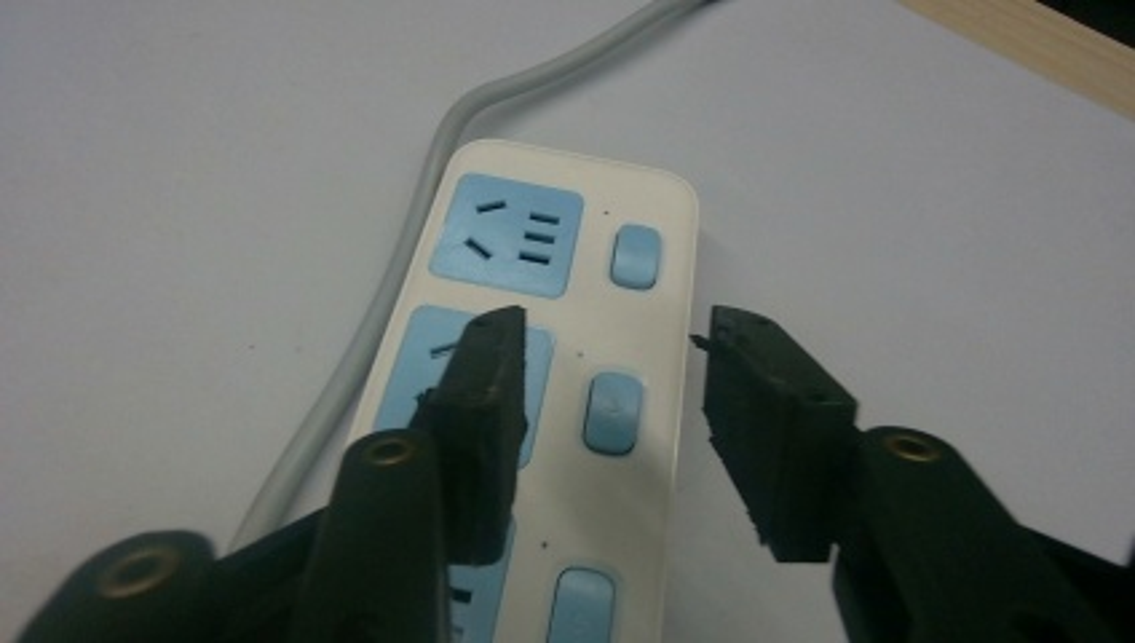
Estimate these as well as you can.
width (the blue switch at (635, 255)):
1.1 cm
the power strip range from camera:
14.9 cm
